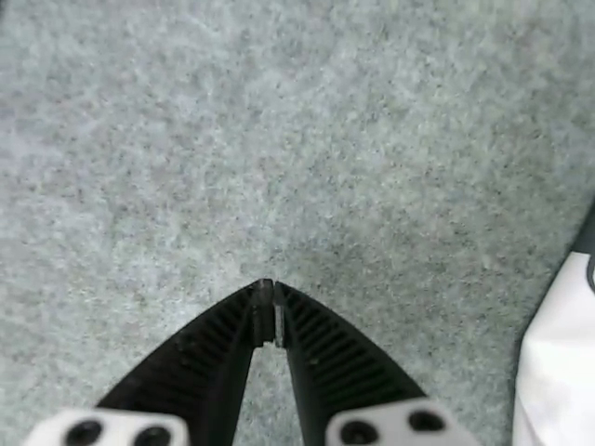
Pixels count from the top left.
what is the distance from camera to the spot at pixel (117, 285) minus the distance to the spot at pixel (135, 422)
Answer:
2.7 inches
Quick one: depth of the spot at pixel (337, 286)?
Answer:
5.6 inches
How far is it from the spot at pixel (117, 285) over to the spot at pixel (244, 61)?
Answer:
3.3 inches
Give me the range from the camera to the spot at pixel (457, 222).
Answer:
5.4 inches
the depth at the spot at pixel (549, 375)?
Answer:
5.2 inches
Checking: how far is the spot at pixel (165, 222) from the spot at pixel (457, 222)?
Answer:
3.7 inches
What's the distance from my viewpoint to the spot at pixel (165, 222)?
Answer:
5.4 inches
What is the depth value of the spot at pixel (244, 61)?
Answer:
5.1 inches
